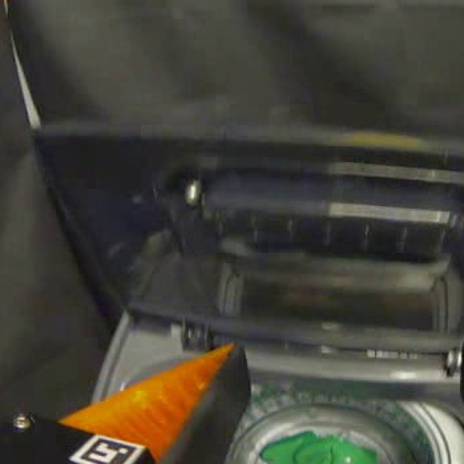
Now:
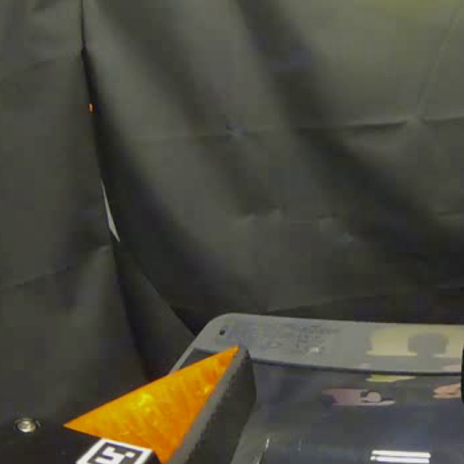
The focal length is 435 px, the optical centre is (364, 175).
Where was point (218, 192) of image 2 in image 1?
[155, 82]
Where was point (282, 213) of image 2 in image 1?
[227, 102]
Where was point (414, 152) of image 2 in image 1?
[382, 40]
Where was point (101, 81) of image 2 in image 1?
out of view
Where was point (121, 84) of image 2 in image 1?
out of view
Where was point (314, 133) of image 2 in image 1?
[268, 14]
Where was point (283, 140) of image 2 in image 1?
[231, 21]
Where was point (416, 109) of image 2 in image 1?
out of view
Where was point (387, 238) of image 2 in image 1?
[342, 131]
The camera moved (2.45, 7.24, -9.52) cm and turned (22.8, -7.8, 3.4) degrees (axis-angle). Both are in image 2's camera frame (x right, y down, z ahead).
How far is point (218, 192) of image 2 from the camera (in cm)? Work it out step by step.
Match in image 1: (155, 82)
Lens distortion: too large to triangulate
Estimated depth: about 75.6 cm
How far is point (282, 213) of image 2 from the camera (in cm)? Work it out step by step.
Match in image 1: (227, 102)
Lens distortion: too large to triangulate
Estimated depth: about 80.1 cm
